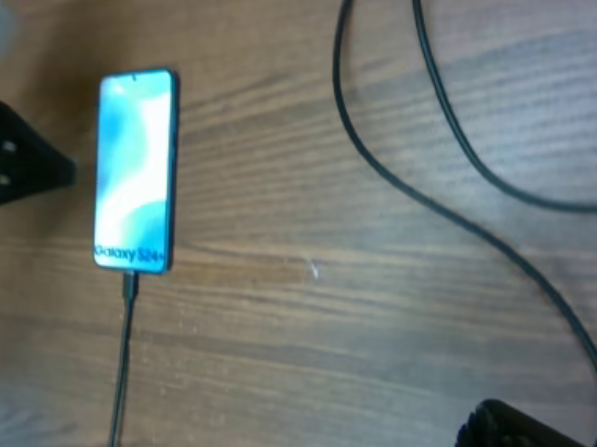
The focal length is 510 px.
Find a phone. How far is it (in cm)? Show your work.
Position in the image: (139, 95)
Edges: (132, 269), (139, 71)
Size in the image = √((139 − 132)² + (269 − 71)²) = 198 px
True size ≈ 15.7 cm
Distance from the camera = focal length × true size / size in the image = 510 × 15.7 / 198 = 40.4 cm
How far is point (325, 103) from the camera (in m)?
0.343
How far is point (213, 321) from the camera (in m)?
0.385
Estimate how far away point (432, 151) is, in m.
0.312
